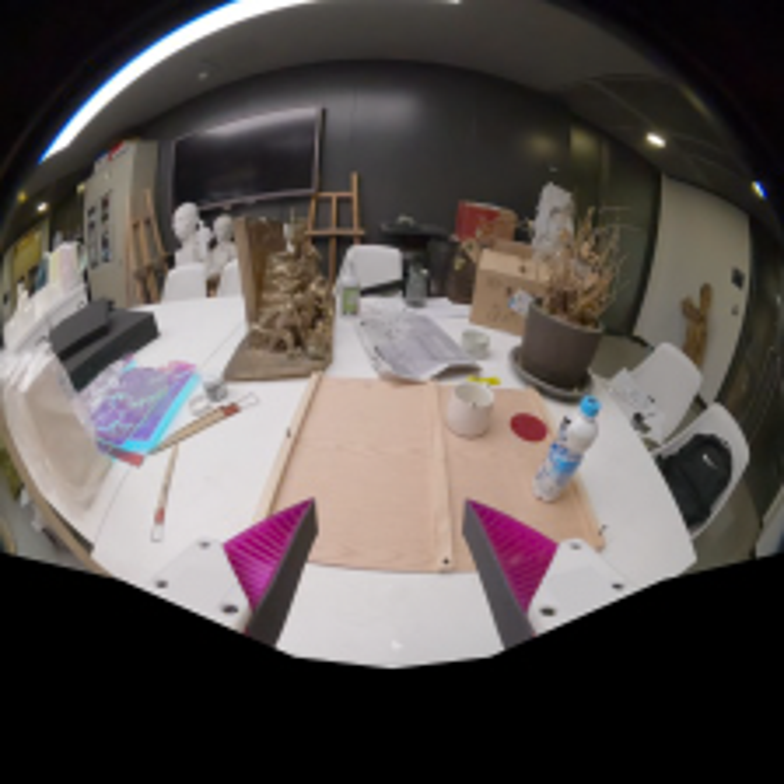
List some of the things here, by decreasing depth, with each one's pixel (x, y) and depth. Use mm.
white chair: [376, 264]; 1870 mm
white chair: [187, 281]; 1719 mm
newspaper: [642, 411]; 1137 mm
plastic water bottle: [348, 281]; 954 mm
cardboard box: [505, 267]; 942 mm
newspaper: [400, 341]; 901 mm
brown sculpture: [288, 306]; 700 mm
potted dry plant: [561, 337]; 657 mm
white mug: [470, 404]; 645 mm
dark red coaster: [530, 428]; 624 mm
paintbrush: [218, 414]; 587 mm
wooden drawing board: [383, 467]; 525 mm
plastic water bottle: [575, 435]; 383 mm

